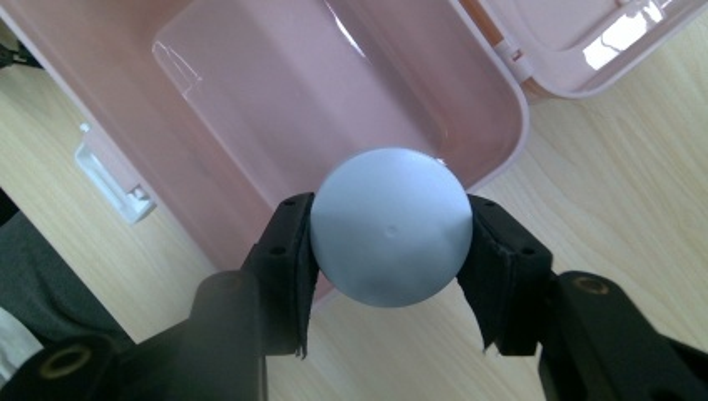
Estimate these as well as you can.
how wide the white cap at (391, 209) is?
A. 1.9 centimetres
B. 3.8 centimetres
B.
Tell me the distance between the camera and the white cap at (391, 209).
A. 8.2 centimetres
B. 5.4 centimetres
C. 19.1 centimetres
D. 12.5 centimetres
A.
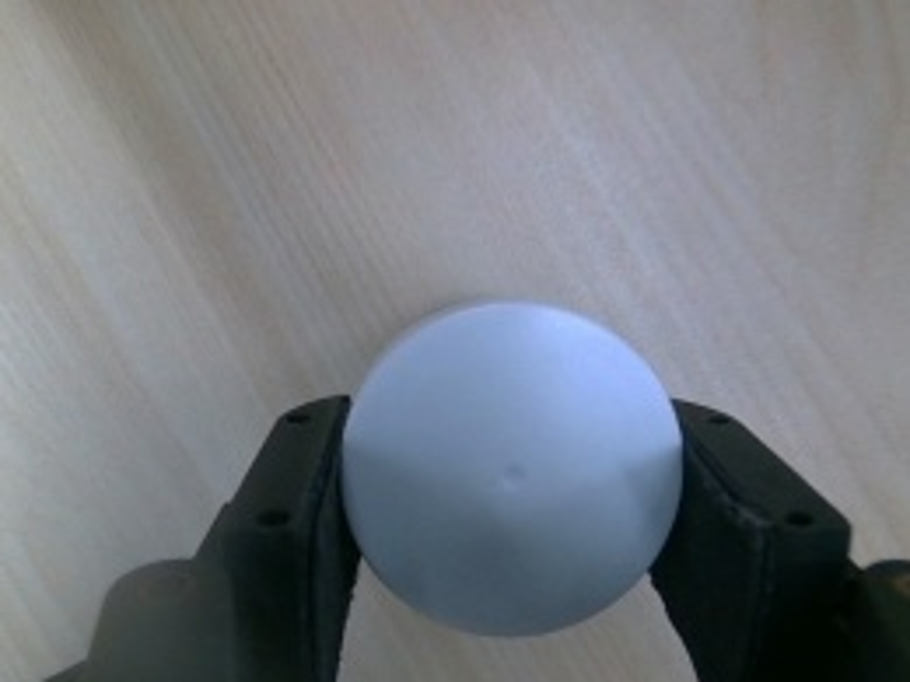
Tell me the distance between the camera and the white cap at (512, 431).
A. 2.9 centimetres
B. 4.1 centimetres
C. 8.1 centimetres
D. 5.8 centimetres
C.
